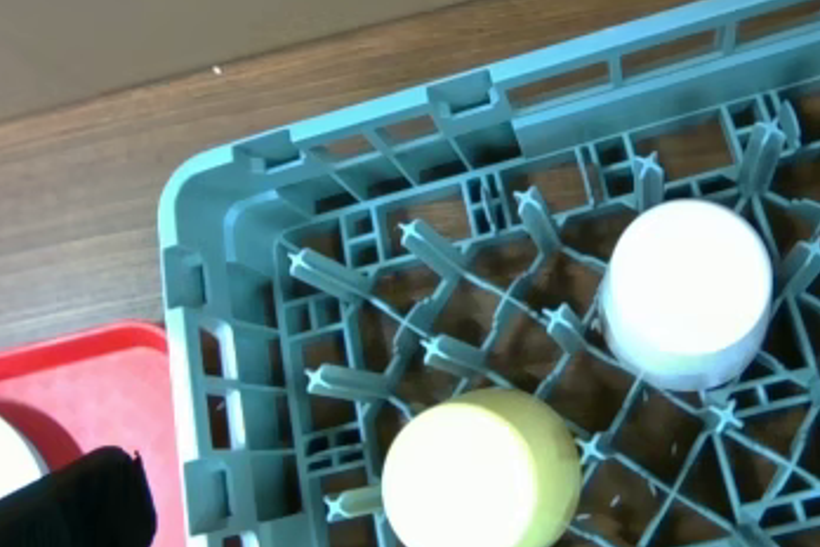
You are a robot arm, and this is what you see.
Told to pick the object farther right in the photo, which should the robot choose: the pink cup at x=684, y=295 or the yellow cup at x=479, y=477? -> the pink cup
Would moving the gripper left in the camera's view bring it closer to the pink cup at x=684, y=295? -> no
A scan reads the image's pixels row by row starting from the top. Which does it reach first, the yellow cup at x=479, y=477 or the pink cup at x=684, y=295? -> the pink cup
